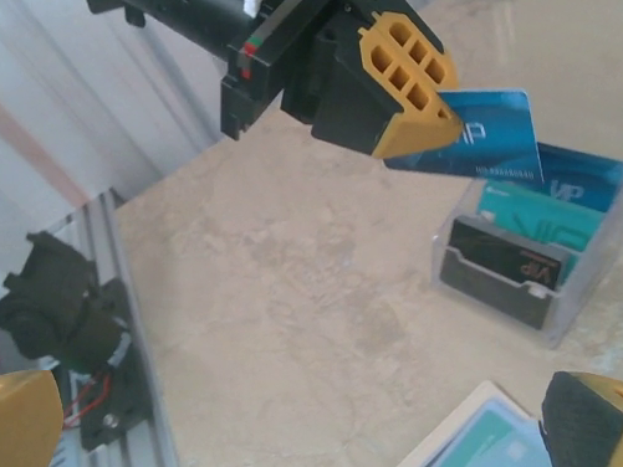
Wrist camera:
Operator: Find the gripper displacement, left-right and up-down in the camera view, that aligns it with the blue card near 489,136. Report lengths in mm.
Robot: right 82 mm and up 7 mm
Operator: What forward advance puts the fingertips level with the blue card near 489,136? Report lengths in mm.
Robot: 143 mm
